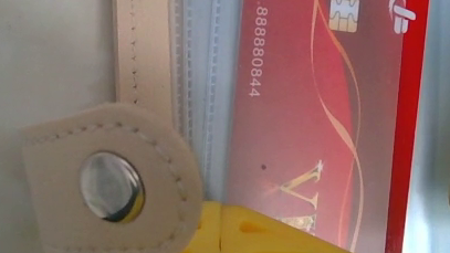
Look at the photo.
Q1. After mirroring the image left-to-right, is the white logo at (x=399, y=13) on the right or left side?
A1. left

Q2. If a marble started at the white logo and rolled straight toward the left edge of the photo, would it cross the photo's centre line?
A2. yes

